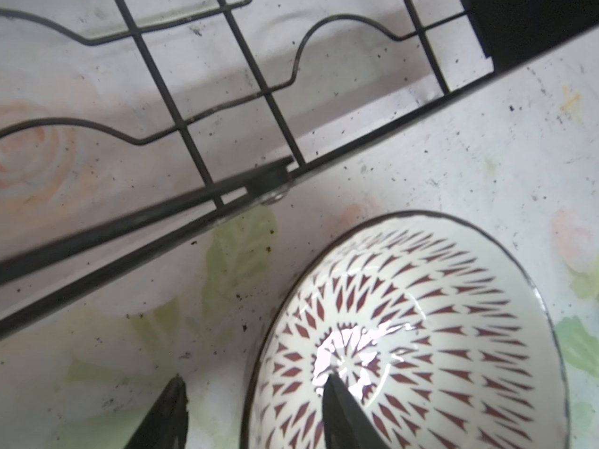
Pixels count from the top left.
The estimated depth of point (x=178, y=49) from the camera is 125mm.
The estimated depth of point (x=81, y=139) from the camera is 110mm.
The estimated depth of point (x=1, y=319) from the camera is 99mm.
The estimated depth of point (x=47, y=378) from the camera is 104mm.
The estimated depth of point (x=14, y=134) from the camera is 101mm.
